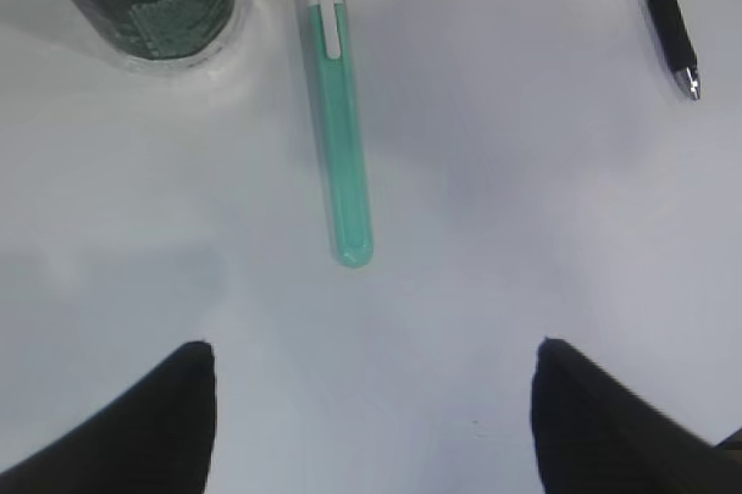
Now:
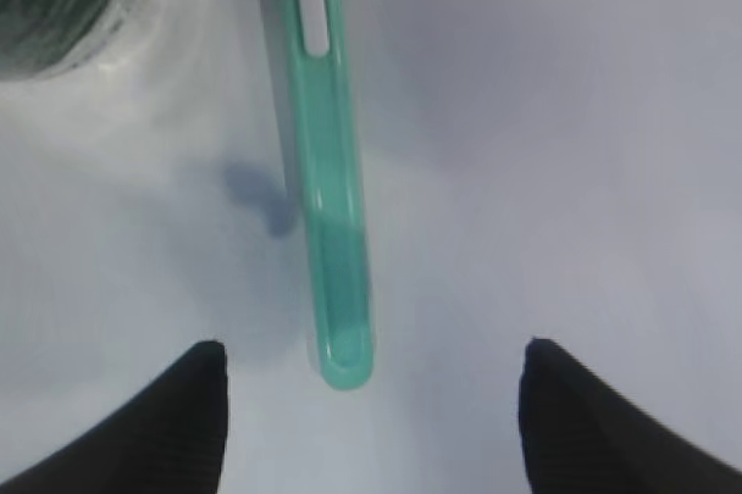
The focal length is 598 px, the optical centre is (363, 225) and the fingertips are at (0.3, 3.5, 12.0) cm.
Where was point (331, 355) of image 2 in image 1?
[344, 240]
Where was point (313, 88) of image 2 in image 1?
[330, 77]
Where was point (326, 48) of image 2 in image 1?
[338, 53]
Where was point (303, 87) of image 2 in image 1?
[325, 76]
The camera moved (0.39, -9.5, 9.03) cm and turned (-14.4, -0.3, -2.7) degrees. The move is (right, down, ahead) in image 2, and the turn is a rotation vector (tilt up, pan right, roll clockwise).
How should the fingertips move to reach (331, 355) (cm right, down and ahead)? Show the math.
Same point in image 1: (344, 240)
Lens distortion: small
Without the rotation = (344, 240) rotated by (14.4, 0.3, 2.7) degrees = (350, 87)
Disparity in y = 87 − 355 = -268 px
Pixels from centre = 87 − 225 = -138 px
Depth = (focal length × move down − pixels from centre × move ahead) / disparity = (598 × (-9.5) − (-138) × 9.03) / (-268) = (-5681 − (-1246.14)) / (-268) = -4434.86 / (-268) = 16.5 cm
Right of the camera = (x − centre x) × depth / focal length = (331 − 363) × 16.5 / 598 = -0.9 cm
Down from the camera = (y − centre y) × depth / focal length = (355 − 225) × 16.5 / 598 = 3.6 cm
Offset = (right, down, depth) − fingertips = (-0.9, 3.6, 16.5) − (0.3, 3.5, 12.0) = (-1.2, 0.1, 4.5) cm
Between the fingers? no
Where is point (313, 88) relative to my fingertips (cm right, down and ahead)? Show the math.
Same point in image 1: (330, 77)
Lens distortion: small
Without the rotation = (330, 77) rotated by (14.4, 0.3, 2.7) degrees = (341, -98)
Disparity in y = -98 − 88 = -186 px
Pixels from centre = -98 − 225 = -323 px
Depth = (focal length × move down − pixels from centre × move ahead) / disparity = (598 × (-9.5) − (-323) × 9.03) / (-186) = (-5681 − (-2916.69)) / (-186) = -2764.31 / (-186) = 14.9 cm
Right of the camera = (x − centre x) × depth / focal length = (313 − 363) × 14.9 / 598 = -1.2 cm
Down from the camera = (y − centre y) × depth / focal length = (88 − 225) × 14.9 / 598 = -3.4 cm
Offset = (right, down, depth) − fingertips = (-1.2, -3.4, 14.9) − (0.3, 3.5, 12.0) = (-1.5, -6.9, 2.9) cm
Between the fingers? no
